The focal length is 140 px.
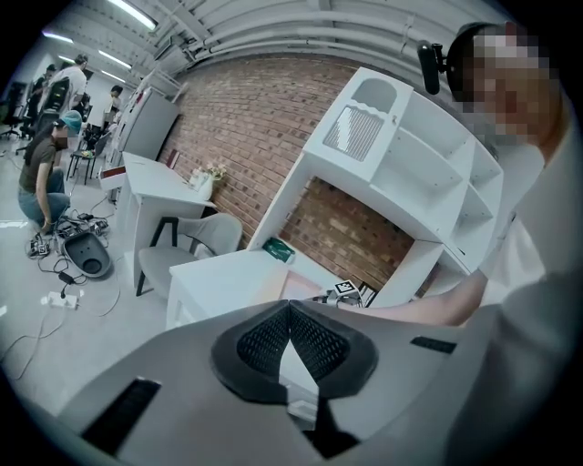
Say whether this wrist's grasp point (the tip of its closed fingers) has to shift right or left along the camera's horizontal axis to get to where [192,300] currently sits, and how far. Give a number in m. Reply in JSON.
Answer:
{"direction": "left", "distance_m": 0.233}

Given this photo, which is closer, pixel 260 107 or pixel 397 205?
pixel 397 205

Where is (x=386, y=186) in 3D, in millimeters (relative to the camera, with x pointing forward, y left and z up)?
(641, -539, 262)

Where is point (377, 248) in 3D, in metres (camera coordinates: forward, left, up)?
(0.733, -0.529, -0.091)

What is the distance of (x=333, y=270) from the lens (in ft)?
2.677

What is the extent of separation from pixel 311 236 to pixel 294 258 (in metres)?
0.172

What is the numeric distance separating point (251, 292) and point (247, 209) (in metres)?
0.702

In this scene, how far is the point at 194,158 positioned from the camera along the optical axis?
1144mm

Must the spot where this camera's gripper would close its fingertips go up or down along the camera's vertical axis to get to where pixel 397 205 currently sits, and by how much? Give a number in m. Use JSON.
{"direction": "up", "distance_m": 0.162}

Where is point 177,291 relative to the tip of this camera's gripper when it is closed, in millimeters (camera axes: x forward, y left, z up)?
(180, 301, -100)

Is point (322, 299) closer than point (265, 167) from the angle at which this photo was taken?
Yes

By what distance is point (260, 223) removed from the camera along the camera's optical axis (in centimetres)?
60.2

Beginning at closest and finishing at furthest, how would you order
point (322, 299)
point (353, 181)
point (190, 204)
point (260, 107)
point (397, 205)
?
point (322, 299)
point (397, 205)
point (353, 181)
point (190, 204)
point (260, 107)

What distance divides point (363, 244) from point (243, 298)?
2.315 feet

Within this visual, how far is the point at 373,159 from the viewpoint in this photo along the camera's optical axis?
43.8 cm

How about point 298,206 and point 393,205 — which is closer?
point 393,205

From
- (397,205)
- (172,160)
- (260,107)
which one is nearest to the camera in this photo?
(397,205)

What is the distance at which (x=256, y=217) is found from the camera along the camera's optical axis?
0.953 m

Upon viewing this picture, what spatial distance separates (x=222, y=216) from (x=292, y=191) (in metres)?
0.533

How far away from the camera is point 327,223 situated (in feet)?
2.680

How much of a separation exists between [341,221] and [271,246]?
43.6cm

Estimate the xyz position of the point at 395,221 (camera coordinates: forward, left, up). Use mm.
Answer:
(600, -549, 62)

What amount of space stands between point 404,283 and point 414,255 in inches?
6.16

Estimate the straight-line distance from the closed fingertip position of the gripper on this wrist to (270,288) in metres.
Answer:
0.284

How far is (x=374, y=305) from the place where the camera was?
624 millimetres

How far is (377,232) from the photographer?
0.730 meters

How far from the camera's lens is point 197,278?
0.324m
